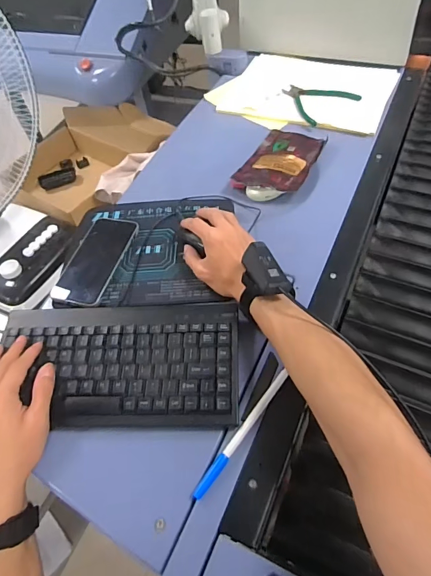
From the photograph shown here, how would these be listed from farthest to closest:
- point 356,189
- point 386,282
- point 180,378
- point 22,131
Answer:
point 22,131 → point 356,189 → point 386,282 → point 180,378

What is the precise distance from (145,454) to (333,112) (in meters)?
0.66

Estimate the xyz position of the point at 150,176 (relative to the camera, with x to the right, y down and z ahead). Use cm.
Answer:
(-11.7, -20.0, 69.7)

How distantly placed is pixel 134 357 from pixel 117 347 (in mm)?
25

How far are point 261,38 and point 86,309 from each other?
2.381 ft

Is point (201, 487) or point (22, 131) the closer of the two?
point (201, 487)

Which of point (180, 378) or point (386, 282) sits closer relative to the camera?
point (180, 378)

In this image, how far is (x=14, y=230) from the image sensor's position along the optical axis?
961 millimetres

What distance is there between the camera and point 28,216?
974 millimetres

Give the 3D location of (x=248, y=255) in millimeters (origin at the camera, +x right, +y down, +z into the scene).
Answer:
(39, -37, 457)

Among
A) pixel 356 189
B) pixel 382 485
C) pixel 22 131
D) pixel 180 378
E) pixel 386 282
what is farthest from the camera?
pixel 22 131

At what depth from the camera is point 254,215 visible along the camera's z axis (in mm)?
614

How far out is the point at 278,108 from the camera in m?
0.77

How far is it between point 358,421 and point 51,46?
1.53m

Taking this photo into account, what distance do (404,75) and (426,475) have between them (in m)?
0.82

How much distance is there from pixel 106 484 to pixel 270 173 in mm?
515

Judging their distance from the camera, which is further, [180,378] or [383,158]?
[383,158]

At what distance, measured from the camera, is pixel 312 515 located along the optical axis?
37.3 cm

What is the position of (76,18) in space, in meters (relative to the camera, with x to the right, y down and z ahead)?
(-0.486, -0.942, 1.361)

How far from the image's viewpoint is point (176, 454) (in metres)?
0.41

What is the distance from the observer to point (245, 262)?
46.0 cm

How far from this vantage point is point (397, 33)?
0.77m

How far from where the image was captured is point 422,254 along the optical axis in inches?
21.75
